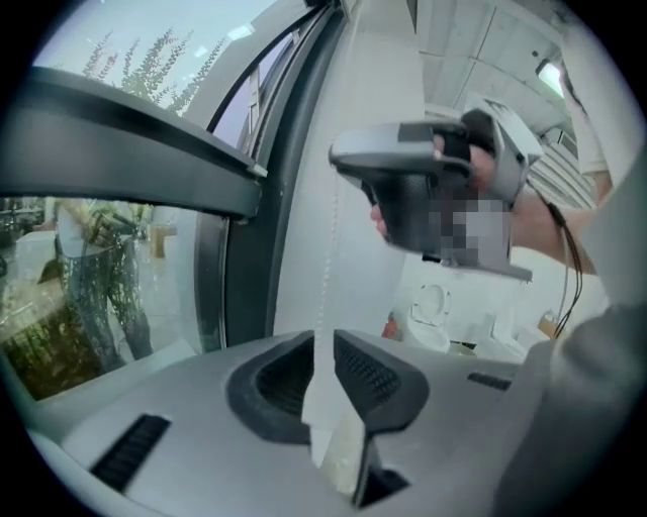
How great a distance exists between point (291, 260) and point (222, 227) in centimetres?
17.5

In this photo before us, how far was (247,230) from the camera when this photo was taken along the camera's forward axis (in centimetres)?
28.5

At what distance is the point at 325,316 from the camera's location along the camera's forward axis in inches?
11.47

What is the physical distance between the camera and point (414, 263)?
1.37 meters

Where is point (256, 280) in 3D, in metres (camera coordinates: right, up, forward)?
(-0.135, -0.046, 0.289)

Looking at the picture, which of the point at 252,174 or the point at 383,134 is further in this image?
the point at 252,174

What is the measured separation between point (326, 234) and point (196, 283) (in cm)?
39.9

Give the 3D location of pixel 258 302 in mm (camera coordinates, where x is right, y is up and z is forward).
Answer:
(-135, -93, 293)

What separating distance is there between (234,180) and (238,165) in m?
0.02

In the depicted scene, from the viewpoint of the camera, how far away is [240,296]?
309 millimetres

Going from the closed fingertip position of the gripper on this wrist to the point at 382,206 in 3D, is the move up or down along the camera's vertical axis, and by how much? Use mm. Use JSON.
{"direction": "up", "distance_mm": 98}

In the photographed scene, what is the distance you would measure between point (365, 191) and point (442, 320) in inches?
65.29

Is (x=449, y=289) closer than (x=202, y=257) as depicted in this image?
No

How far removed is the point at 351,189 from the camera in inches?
9.96

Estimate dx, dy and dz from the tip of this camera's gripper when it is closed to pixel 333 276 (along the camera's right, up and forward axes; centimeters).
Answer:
(0.9, 1.9, 16.8)

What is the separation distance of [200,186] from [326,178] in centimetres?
20.5

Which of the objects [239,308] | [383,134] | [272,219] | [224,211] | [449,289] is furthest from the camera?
[449,289]

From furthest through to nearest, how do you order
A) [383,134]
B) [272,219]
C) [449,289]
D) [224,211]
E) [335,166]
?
[449,289] → [272,219] → [224,211] → [335,166] → [383,134]

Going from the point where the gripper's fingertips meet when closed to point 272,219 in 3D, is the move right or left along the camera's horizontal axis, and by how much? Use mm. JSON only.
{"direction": "left", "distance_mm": 101}

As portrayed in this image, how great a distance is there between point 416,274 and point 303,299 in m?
1.43

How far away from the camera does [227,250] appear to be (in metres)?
0.31

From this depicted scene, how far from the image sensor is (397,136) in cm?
7.9

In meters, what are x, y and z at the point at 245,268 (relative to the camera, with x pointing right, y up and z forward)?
(-0.163, -0.022, 0.295)

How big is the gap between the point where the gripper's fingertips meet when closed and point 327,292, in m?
0.17

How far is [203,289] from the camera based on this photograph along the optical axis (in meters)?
0.35

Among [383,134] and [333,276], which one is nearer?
[383,134]

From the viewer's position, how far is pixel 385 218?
0.13m
